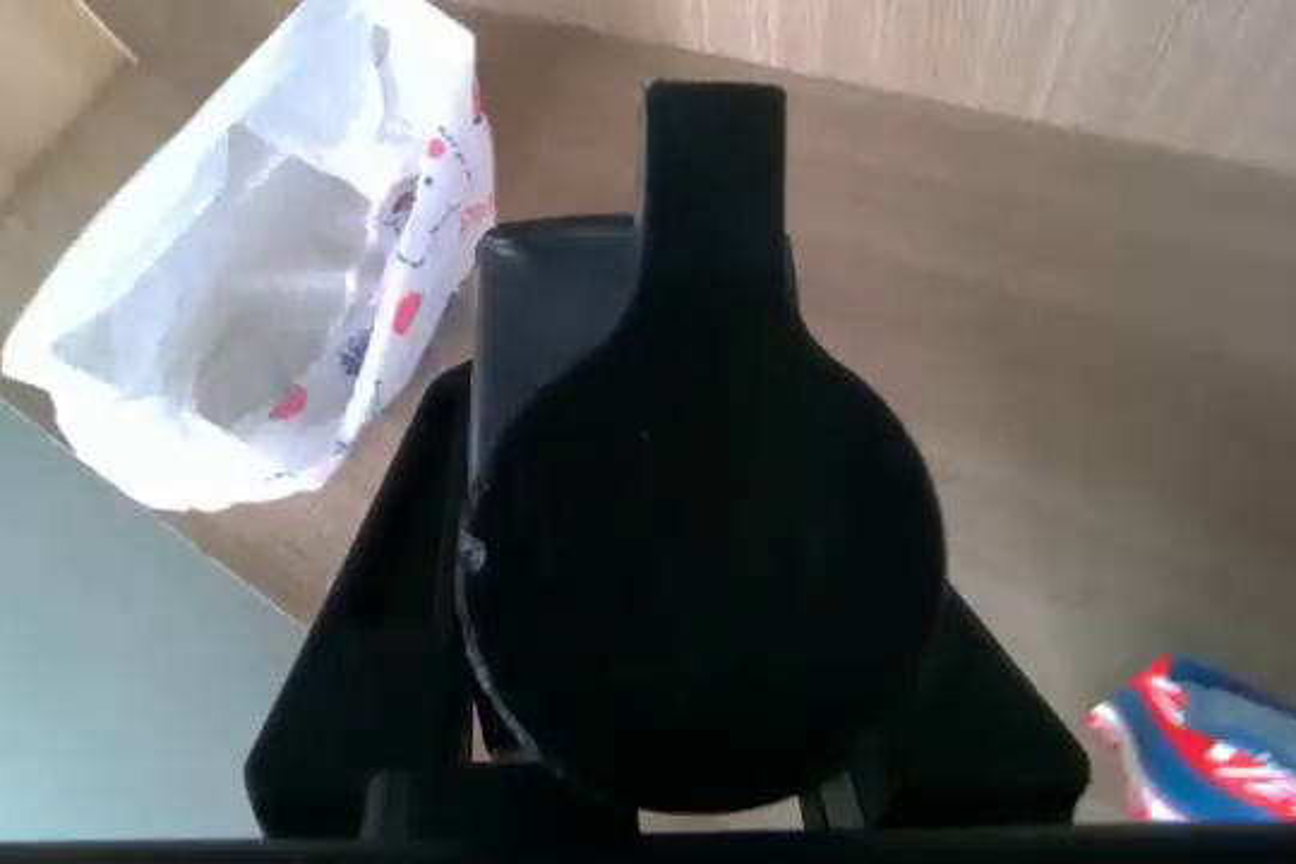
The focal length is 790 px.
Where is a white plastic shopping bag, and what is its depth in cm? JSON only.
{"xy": [219, 337], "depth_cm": 58.3}
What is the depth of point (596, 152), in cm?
57.0
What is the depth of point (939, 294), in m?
0.46
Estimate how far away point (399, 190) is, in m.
0.56
